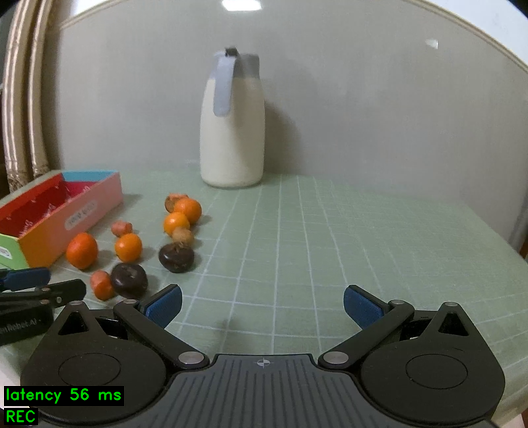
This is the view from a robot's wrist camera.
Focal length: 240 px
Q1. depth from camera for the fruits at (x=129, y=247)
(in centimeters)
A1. 24.0 centimeters.

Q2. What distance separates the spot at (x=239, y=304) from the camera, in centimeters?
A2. It's about 21.2 centimeters away.

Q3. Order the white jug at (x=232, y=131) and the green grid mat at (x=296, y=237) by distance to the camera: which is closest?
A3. Should be the green grid mat.

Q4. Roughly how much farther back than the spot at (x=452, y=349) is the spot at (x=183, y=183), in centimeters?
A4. The spot at (x=183, y=183) is 43.9 centimeters farther back.

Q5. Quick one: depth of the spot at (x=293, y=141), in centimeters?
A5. It's roughly 55.2 centimeters from the lens.

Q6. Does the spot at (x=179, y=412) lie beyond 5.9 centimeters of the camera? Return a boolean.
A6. false

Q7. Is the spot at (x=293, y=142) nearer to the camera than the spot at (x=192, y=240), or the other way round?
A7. The spot at (x=192, y=240), by the look of it.

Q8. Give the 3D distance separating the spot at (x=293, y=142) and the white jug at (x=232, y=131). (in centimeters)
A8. About 19.7 centimeters.

